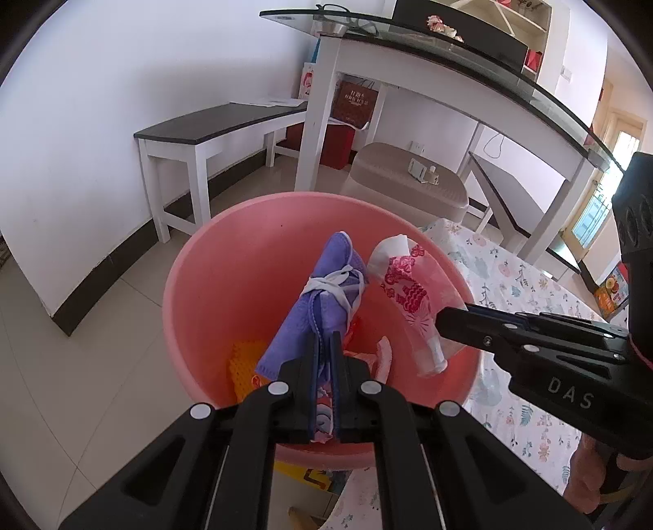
Where in the image do you see a pink bucket, and how far from the camera (in metres)? <192, 285>, 0.158m
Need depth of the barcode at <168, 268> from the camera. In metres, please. Can't see any barcode.
Can you see the bench? Yes.
